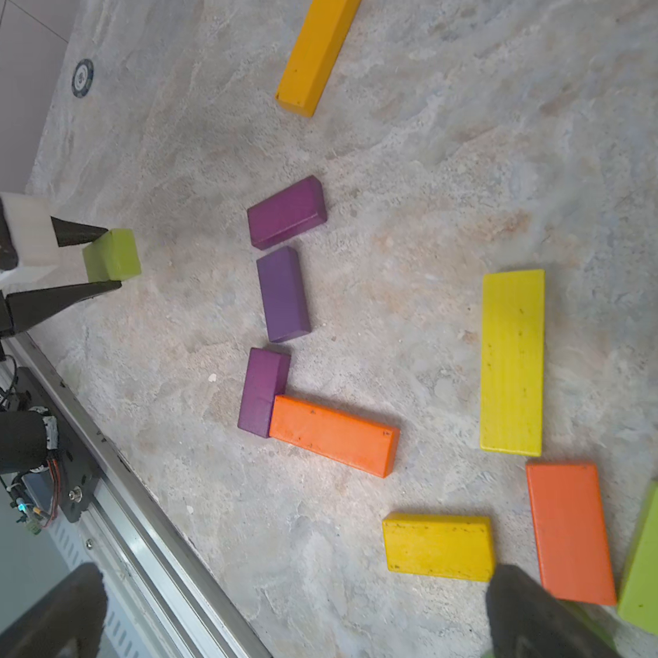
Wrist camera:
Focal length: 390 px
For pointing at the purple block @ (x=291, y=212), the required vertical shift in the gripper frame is up.
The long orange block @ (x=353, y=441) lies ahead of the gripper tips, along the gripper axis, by 14.3 cm.
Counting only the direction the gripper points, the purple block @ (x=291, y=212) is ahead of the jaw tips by 24.1 cm.
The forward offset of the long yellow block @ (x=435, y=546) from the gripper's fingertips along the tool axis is 9.5 cm.
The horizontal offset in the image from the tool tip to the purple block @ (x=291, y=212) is 0.6 cm to the left.
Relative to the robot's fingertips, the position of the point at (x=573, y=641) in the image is lower.
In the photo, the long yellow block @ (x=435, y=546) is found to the right of the gripper.
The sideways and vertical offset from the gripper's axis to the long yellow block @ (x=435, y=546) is 7.9 cm to the right and 10.4 cm down.
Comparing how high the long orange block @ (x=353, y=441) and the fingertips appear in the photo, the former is higher.
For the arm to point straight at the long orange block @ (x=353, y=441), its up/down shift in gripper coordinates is 7.3 cm down.
